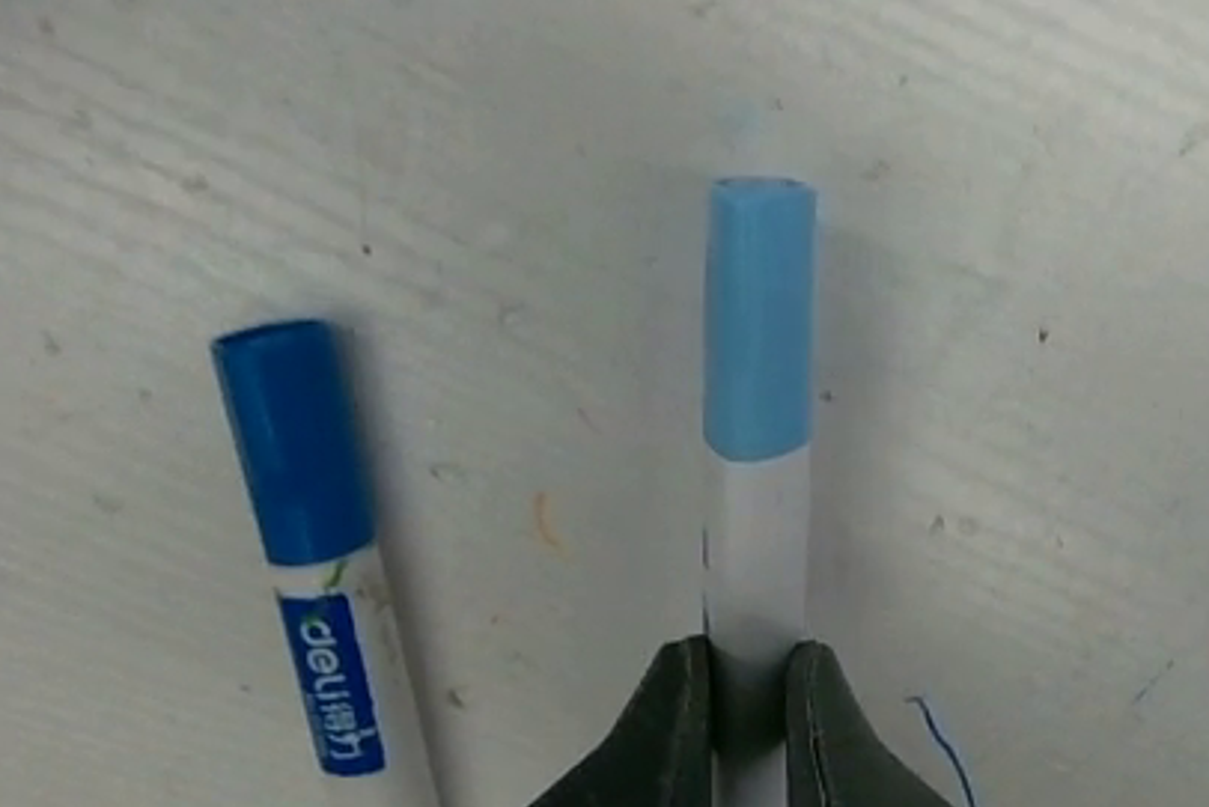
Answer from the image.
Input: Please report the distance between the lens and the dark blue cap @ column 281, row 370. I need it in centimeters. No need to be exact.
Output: Approximately 15 cm.
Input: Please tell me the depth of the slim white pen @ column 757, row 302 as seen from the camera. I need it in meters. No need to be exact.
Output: Approximately 0.13 m.
